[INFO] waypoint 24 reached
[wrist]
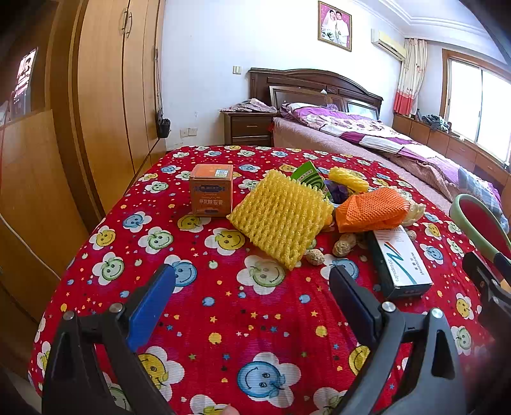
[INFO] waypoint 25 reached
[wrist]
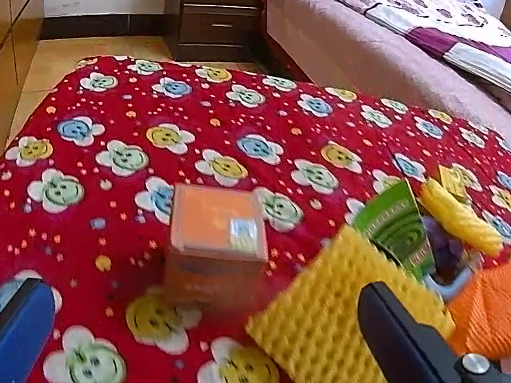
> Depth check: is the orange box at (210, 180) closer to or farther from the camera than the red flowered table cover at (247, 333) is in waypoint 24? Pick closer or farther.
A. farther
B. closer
A
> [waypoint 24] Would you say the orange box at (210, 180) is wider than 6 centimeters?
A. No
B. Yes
A
